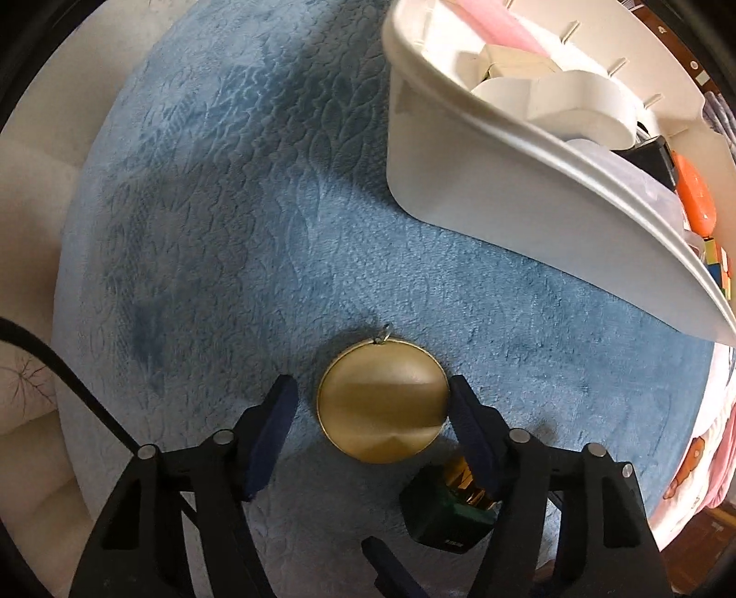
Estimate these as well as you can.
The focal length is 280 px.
the spot at pixel (x=536, y=415) range from camera - 12.2 cm
the spot at pixel (x=378, y=220) depth (from camera) - 11.6 cm
front-most of the spot at pixel (x=321, y=460), the spot at pixel (x=573, y=151) - the spot at pixel (x=573, y=151)
the spot at pixel (x=152, y=381) depth - 11.2 cm
distance between the spot at pixel (x=152, y=381) and the spot at pixel (x=573, y=151) - 18.1 cm
